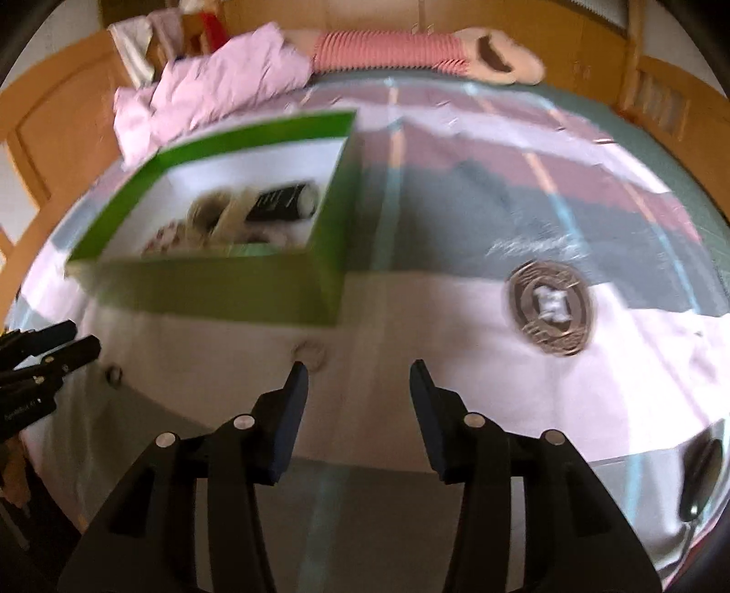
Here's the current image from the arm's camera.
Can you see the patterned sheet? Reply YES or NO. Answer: YES
